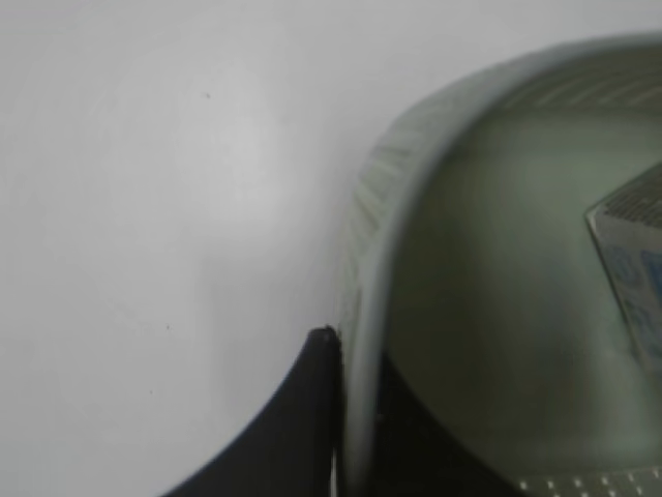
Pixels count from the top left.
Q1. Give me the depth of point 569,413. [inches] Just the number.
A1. 7.8

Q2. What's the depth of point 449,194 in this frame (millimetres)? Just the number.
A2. 185

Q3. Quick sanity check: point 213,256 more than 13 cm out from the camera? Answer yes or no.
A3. Yes

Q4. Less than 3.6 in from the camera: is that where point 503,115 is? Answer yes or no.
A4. No

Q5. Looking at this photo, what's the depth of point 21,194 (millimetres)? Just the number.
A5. 202

